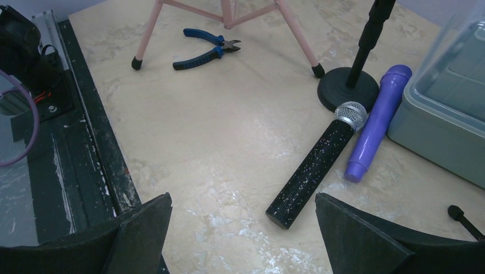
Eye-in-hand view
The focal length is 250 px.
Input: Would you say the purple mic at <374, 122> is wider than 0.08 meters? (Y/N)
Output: N
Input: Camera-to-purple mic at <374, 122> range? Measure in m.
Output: 0.38 meters
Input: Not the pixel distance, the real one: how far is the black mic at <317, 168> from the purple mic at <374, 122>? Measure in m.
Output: 0.12 meters
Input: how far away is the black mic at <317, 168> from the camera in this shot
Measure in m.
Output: 0.36 meters
